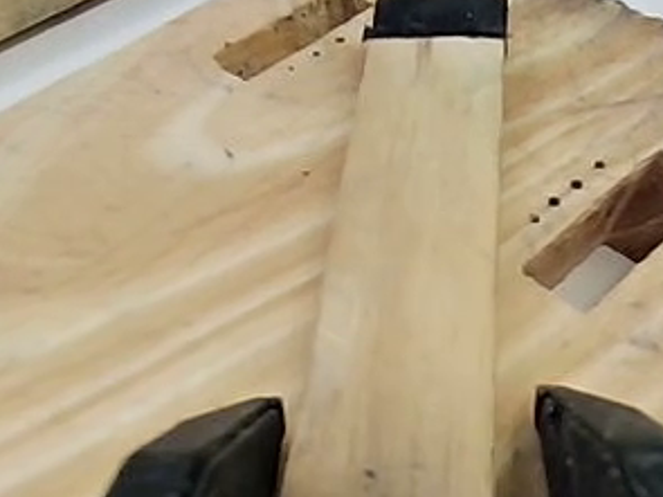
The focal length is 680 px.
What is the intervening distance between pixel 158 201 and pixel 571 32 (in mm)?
97

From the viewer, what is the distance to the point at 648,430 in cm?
7.2

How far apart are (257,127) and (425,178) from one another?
0.147 feet

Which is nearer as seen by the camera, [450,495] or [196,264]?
[450,495]

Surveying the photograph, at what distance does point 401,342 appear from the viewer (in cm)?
10.1

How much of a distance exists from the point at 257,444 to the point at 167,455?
0.013 m

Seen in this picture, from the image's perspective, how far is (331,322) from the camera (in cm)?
10.7

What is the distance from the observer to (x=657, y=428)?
72 millimetres

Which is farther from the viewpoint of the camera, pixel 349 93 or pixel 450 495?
pixel 349 93

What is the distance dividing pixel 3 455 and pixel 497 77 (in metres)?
0.109

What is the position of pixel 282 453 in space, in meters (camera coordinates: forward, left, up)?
(0.097, 0.007, -0.029)

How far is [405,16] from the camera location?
0.500ft

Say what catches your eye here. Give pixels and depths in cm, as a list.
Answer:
- crossbar (416,194): 12.0 cm
- seat board (59,304): 12.9 cm

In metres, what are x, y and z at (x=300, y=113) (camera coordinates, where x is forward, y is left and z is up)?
(0.151, 0.006, 0.028)

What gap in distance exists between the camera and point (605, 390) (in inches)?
3.92

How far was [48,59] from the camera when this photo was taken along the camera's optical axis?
0.217 meters

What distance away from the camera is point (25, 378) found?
12.0 centimetres

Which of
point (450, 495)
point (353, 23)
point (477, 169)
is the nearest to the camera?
point (450, 495)
